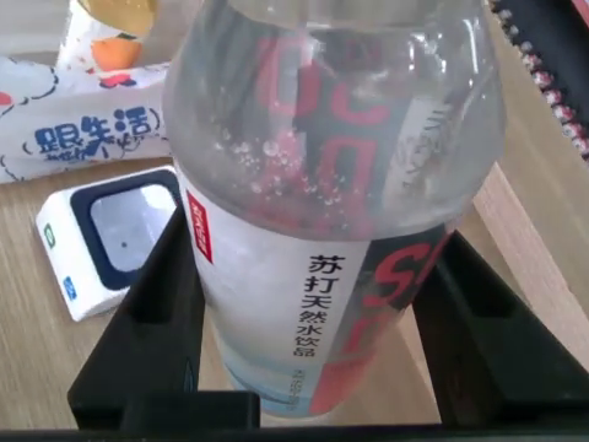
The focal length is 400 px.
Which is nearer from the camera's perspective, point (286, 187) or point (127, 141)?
point (286, 187)

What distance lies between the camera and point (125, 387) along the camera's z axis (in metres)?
0.07

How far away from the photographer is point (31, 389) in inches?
11.24

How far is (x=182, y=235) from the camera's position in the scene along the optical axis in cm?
9.9

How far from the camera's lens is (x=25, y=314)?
30.1 centimetres

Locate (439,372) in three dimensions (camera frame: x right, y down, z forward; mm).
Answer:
(32, 34, 92)

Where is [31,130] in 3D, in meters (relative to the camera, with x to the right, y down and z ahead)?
(-0.203, -0.070, 0.295)

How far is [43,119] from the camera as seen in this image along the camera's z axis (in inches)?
11.65

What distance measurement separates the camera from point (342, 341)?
93 mm

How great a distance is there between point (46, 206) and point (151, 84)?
0.13m

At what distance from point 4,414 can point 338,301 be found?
0.31 meters

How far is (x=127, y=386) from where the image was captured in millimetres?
65

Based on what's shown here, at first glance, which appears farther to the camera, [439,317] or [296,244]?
[439,317]

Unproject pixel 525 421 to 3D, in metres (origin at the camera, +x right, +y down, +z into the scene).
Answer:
(0.038, 0.033, 0.069)

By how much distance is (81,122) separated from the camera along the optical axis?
31.4 cm

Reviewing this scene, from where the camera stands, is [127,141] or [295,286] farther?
[127,141]

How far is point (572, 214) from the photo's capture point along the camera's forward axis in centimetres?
31.5

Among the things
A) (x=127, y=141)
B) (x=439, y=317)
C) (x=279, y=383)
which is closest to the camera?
(x=439, y=317)

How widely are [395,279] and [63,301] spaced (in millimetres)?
326

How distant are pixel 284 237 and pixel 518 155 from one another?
28.2 centimetres

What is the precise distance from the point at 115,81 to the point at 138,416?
310 millimetres

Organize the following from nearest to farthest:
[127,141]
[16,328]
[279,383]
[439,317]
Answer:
[439,317] < [279,383] < [16,328] < [127,141]

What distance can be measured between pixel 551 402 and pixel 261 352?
0.193ft
